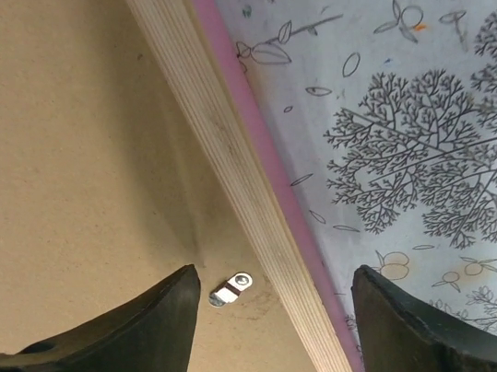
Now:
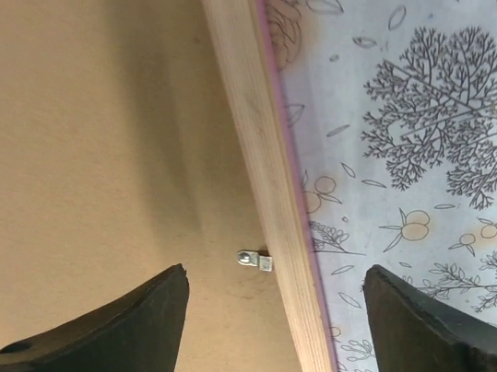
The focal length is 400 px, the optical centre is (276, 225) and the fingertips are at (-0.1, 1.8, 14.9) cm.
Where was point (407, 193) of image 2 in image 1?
[382, 236]
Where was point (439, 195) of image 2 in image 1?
[416, 237]
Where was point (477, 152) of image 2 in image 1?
[453, 194]
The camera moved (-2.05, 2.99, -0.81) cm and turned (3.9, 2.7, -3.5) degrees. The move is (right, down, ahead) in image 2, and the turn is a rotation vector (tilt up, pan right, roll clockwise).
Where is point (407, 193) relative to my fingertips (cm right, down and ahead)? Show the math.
Match in image 1: (382, 236)
Lens distortion: small
Without the rotation = (382, 236) rotated by (-3.9, -2.7, 3.5) degrees = (361, 269)
Shift in y = 269 - 193 = 76 px
Pixels from centre = 269 - 225 = 44 px
Depth = (focal length * move down - pixels from centre * move ahead) / shift = (400 * 2.99 - 44 * (-0.81)) / 76 = (1196 - (-35.64)) / 76 = 1231.64 / 76 = 16.2 cm
Right of the camera = (x - centre x) * depth / focal length = (407 - 276) * 16.2 / 400 = 5.3 cm
Down from the camera = (y - centre y) * depth / focal length = (193 - 225) * 16.2 / 400 = -1.3 cm
Offset = (right, down, depth) - fingertips = (5.3, -1.3, 16.2) - (-0.1, 1.8, 14.9) = (5.4, -3.1, 1.3) cm
Is that point where the fingertips would close? no
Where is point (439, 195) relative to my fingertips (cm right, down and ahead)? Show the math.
Match in image 1: (416, 237)
Lens distortion: small
Without the rotation = (416, 237) rotated by (-3.9, -2.7, 3.5) degrees = (394, 272)
Shift in y = 272 - 195 = 77 px
Pixels from centre = 272 - 225 = 47 px
Depth = (focal length * move down - pixels from centre * move ahead) / shift = (400 * 2.99 - 47 * (-0.81)) / 77 = (1196 - (-38.07)) / 77 = 1234.07 / 77 = 16.0 cm
Right of the camera = (x - centre x) * depth / focal length = (439 - 276) * 16.0 / 400 = 6.5 cm
Down from the camera = (y - centre y) * depth / focal length = (195 - 225) * 16.0 / 400 = -1.2 cm
Offset = (right, down, depth) - fingertips = (6.5, -1.2, 16.0) - (-0.1, 1.8, 14.9) = (6.6, -3.0, 1.1) cm
Is that point where the fingertips would close? no
